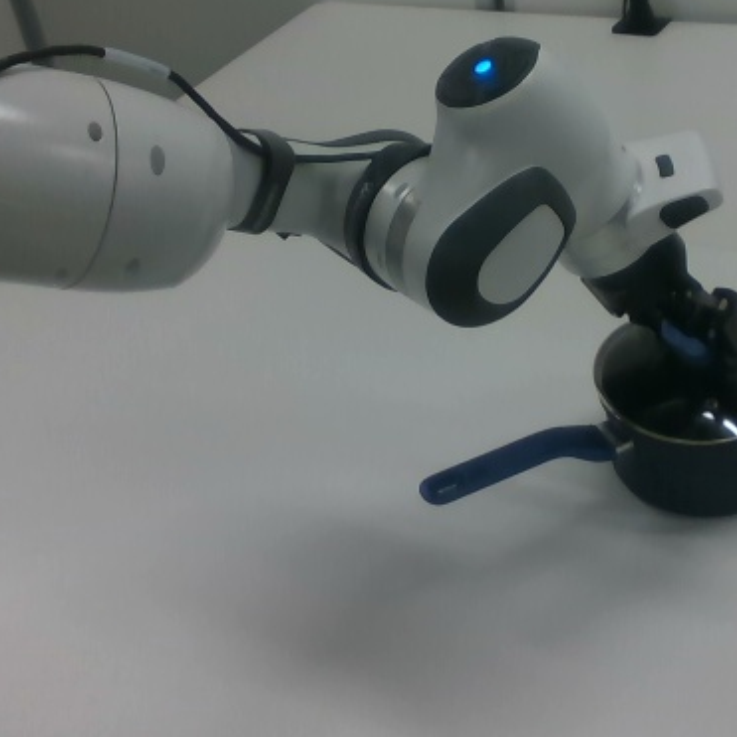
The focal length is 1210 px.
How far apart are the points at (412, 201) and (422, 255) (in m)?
0.039
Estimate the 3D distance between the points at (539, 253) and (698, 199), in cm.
12.8
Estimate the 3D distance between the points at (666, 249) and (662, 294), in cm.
3.5
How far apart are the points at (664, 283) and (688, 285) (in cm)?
2.6
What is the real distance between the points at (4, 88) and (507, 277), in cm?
31.6
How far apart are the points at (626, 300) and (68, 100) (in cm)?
43.8
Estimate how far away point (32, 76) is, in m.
0.577
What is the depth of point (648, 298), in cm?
86.9
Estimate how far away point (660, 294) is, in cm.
86.9
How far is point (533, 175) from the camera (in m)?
0.744
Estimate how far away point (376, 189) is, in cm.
78.4
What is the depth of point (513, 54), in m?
0.739
